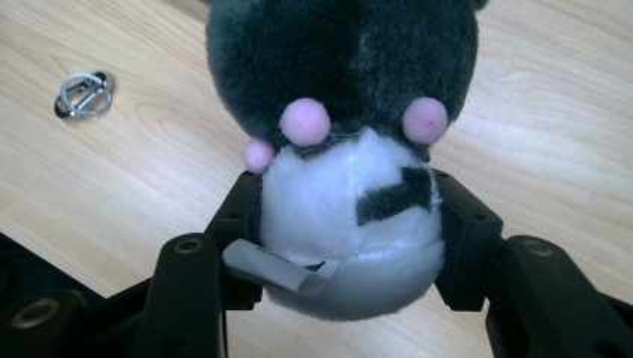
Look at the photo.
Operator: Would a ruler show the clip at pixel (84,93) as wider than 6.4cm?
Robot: no
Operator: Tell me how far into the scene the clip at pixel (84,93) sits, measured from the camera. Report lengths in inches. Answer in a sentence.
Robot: The z-distance from the camera to the clip at pixel (84,93) is 9.6in.
